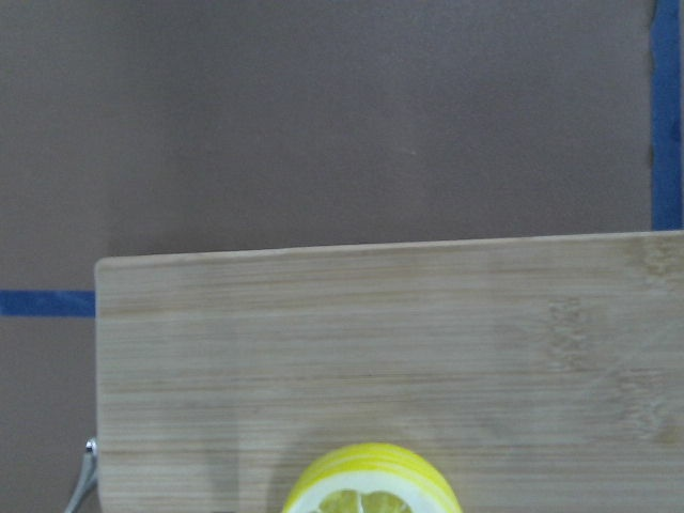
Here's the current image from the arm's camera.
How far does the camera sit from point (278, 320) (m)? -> About 0.166 m
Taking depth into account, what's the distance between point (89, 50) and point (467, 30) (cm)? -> About 14.6 cm
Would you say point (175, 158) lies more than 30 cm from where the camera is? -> No
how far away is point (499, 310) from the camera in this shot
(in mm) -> About 160 mm
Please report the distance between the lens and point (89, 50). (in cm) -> About 19.4 cm
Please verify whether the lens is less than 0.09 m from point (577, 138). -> No
